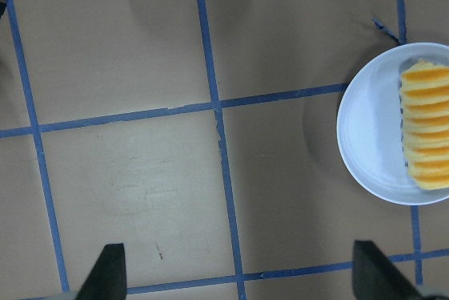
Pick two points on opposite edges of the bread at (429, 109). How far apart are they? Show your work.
Real span ≈ 15.3 cm
Endpoints: (427, 62), (435, 189)
Span in pixels = √((435 - 427)² + (189 - 62)²) = 127 px
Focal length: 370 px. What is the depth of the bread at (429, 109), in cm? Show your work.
Distance from the camera = focal length · real span / span in pixels = 370 · 15.3 / 127 = 44.6 cm
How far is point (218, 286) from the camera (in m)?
0.510
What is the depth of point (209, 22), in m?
0.467
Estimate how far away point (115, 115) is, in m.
0.483
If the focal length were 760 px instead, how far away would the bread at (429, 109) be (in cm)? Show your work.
Distance from the camera = focal length · real span / span in pixels = 760 · 15.3 / 127 = 91.6 cm
